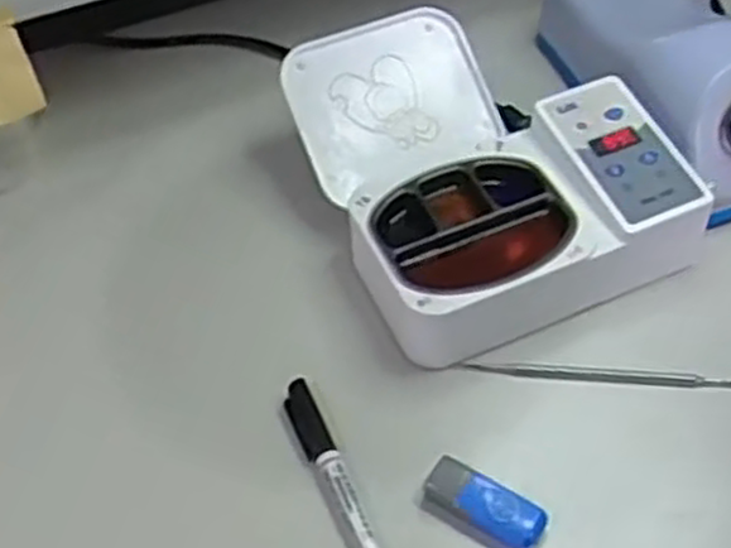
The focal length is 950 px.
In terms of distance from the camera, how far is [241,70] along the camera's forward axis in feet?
2.396

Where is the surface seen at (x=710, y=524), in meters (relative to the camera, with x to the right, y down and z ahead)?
(0.174, 0.127, 0.474)

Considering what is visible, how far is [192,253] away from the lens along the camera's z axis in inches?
25.11

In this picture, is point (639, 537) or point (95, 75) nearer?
point (639, 537)

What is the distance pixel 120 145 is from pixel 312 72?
17.7 centimetres

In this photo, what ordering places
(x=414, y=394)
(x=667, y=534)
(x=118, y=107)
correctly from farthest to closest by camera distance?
(x=118, y=107) > (x=414, y=394) > (x=667, y=534)

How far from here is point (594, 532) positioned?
47.5 centimetres

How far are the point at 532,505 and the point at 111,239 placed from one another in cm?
34.3

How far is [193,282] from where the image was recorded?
625 mm

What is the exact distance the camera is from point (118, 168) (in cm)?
69.1

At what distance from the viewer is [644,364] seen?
53.5cm

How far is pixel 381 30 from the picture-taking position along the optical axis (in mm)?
626

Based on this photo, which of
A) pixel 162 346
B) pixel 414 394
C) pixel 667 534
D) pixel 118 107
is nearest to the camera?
pixel 667 534

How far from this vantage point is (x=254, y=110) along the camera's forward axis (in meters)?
0.701

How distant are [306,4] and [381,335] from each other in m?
0.438

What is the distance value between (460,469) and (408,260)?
12.1cm

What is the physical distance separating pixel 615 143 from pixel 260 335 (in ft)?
0.797

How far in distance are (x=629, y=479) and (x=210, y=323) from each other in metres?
0.271

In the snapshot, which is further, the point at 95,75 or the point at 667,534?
the point at 95,75

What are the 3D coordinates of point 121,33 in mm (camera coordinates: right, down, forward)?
(-209, -207, 820)

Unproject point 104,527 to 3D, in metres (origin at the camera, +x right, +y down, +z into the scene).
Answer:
(-0.147, 0.142, 0.536)

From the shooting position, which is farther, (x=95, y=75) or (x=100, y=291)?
(x=95, y=75)

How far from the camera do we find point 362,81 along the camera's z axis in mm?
623
